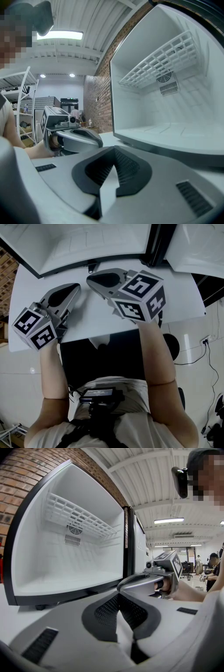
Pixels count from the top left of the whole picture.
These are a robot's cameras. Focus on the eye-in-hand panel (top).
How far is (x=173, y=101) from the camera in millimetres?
227

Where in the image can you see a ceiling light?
(61, 35)

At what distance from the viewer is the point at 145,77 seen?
0.885 feet

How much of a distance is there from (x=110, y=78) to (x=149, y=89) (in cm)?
22.9

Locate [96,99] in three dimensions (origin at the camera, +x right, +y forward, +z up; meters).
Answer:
(-0.432, 1.857, 0.356)

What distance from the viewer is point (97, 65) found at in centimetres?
185.7

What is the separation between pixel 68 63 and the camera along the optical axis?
5.286 ft

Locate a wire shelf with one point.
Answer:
(159,61)

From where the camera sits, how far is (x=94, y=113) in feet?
6.95

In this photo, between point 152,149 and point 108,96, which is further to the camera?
point 108,96

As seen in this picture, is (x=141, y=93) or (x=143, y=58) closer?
(x=143, y=58)

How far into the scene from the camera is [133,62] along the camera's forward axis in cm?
32.5

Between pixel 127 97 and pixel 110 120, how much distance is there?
822 mm

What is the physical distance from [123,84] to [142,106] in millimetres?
176

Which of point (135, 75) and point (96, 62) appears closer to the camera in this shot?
point (135, 75)

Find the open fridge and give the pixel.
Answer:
[194, 105]

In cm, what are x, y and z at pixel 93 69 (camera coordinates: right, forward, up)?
(-62.9, 196.6, 142.5)

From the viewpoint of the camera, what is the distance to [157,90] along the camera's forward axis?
0.30 m

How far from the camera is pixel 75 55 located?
1.60 metres

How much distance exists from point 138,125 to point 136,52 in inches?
15.39

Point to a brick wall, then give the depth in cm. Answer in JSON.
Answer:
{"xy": [100, 101], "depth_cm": 159.5}
